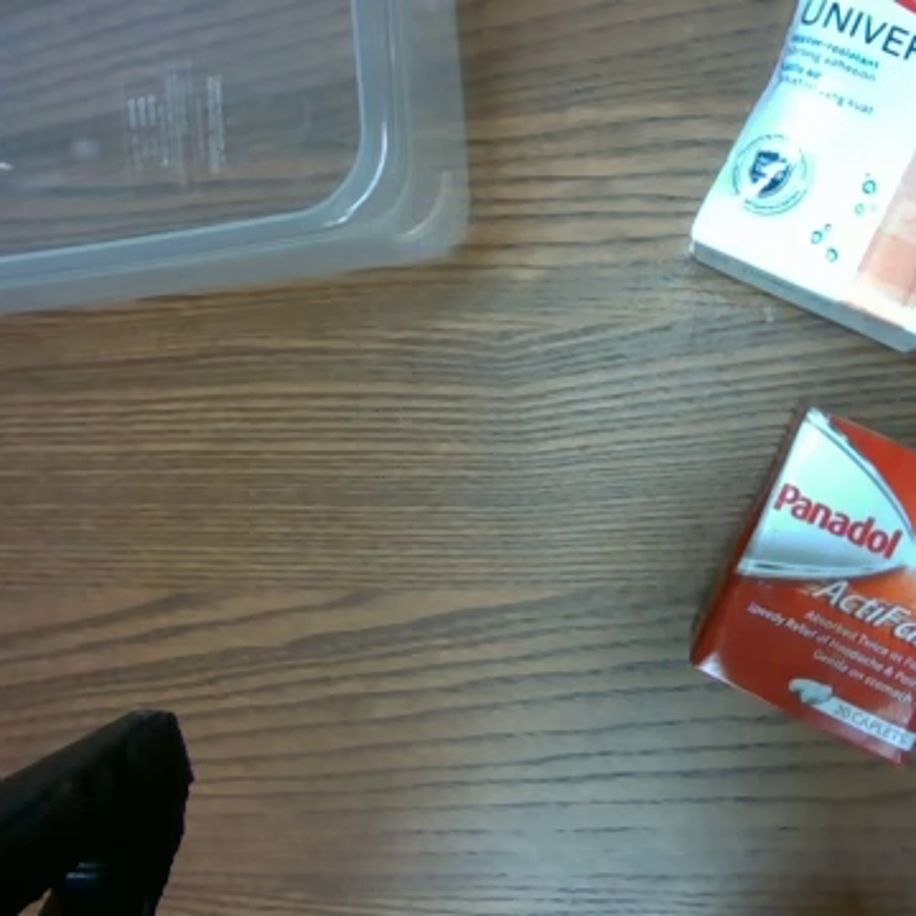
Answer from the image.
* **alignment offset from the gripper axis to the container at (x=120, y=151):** 6.7 inches to the left, 1.8 inches up
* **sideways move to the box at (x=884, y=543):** 3.6 inches to the right
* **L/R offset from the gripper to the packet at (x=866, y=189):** 3.1 inches to the right
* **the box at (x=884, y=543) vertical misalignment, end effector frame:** 2.0 inches down
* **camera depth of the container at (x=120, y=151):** 12.2 inches
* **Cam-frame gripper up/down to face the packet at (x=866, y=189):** Up
